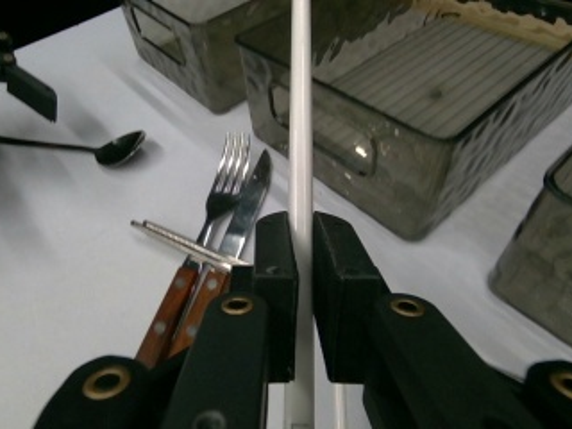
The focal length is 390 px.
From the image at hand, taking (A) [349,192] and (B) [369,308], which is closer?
(B) [369,308]

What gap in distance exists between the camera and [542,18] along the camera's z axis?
1.108 feet

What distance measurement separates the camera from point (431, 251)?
222 mm

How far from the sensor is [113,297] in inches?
8.54

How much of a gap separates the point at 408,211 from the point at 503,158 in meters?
0.083

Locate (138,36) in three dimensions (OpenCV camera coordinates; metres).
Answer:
(-0.139, -0.168, 0.357)

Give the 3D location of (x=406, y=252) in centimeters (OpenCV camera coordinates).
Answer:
(6.7, 2.2, 22.2)

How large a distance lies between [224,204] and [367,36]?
20.0cm

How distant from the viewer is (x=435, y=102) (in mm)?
304

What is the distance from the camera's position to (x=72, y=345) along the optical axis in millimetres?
200

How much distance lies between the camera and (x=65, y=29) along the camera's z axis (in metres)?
0.492

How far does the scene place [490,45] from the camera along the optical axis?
349 millimetres

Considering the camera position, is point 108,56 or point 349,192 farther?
point 108,56

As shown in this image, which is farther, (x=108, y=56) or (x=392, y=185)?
(x=108, y=56)

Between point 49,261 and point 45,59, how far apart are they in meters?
0.288

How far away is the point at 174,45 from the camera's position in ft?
1.006

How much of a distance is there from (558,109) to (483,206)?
10.0 centimetres
